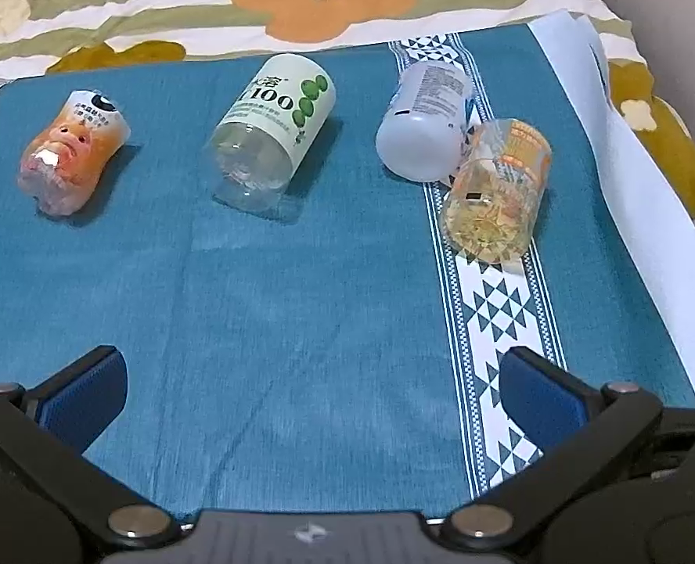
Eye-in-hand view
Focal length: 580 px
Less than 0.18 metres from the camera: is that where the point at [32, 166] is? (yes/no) No.
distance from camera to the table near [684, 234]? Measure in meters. 0.319
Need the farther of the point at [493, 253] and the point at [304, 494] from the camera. point at [493, 253]
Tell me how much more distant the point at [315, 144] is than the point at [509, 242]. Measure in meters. 0.090
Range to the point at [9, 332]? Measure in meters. 0.356
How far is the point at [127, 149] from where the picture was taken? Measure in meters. 0.446
